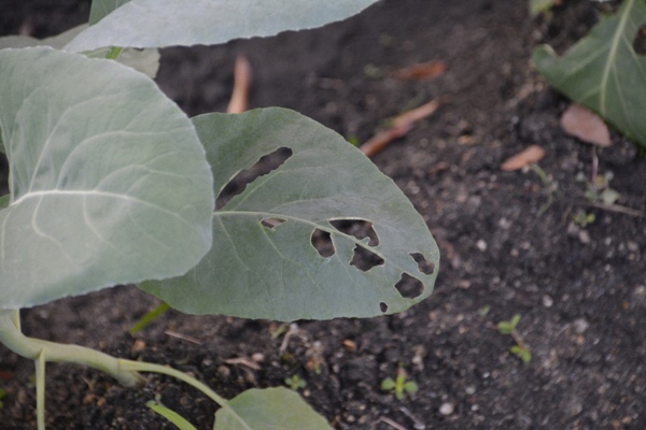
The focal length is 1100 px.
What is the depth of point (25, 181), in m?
0.430
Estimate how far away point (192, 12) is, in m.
0.430
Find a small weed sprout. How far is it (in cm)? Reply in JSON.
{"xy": [517, 338], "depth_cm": 56.0}
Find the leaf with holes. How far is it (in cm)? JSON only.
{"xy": [293, 223], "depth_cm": 47.8}
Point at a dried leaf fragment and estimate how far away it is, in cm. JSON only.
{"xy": [398, 127], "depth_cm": 72.0}
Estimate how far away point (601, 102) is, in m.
0.624
